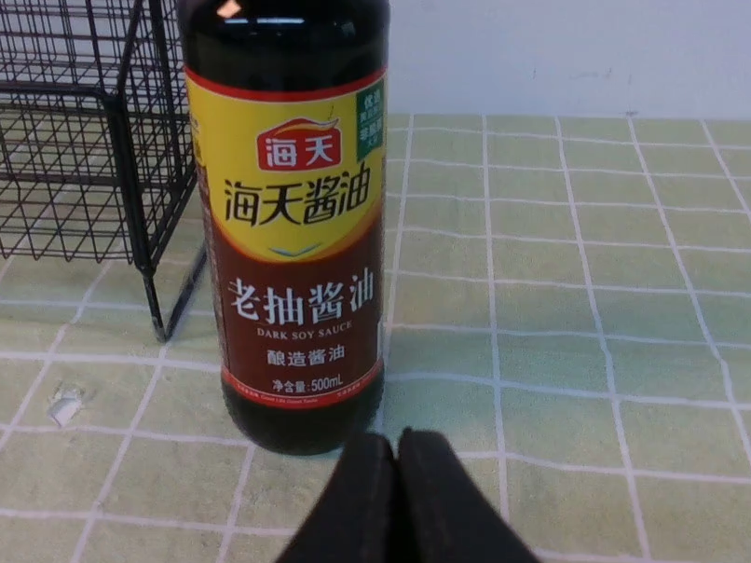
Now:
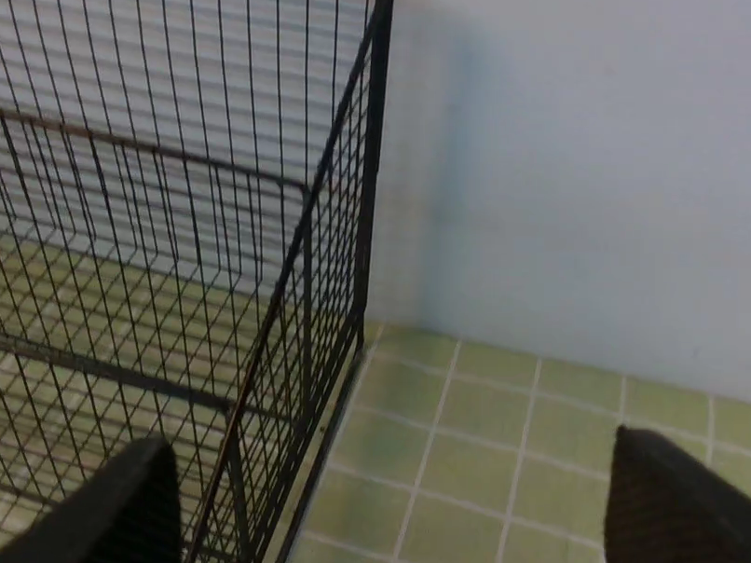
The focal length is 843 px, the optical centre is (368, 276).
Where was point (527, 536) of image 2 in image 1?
[423, 202]
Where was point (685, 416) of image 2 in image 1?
[538, 129]
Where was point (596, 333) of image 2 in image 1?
[452, 64]
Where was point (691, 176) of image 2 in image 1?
out of view
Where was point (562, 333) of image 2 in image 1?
[424, 73]
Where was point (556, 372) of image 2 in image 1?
[427, 119]
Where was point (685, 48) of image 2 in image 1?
out of view
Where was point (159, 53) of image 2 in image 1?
out of view
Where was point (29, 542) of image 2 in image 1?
on the gripper
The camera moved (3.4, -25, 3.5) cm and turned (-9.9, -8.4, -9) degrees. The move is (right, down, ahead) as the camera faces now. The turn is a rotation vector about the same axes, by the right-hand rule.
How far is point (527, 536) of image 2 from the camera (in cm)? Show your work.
In image 1: (423, 202)
Lens distortion: small
With the camera's turn undone = (423, 202) rotated by (9.9, 8.4, 9) degrees = (576, 69)
Parallax in y = 69 − 536 = -467 px
Pixels from centre = 69 − 276 = -207 px
Depth = (focal length × move down − pixels from centre × move ahead) / parallax = (843 × (-25) − (-207) × 3.5) / (-467) = (-21075 − (-724.5)) / (-467) = -20350.5 / (-467) = 43.6 cm
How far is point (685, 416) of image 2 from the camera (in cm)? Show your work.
In image 1: (538, 129)
Lens distortion: small
With the camera's turn undone = (538, 129) rotated by (9.9, 8.4, 9) degrees = (718, 5)
Parallax in y = 5 − 416 = -411 px
Pixels from centre = 5 − 276 = -271 px
Depth = (focal length × move down − pixels from centre × move ahead) / parallax = (843 × (-25) − (-271) × 3.5) / (-411) = (-21075 − (-948.5)) / (-411) = -20126.5 / (-411) = 49.0 cm
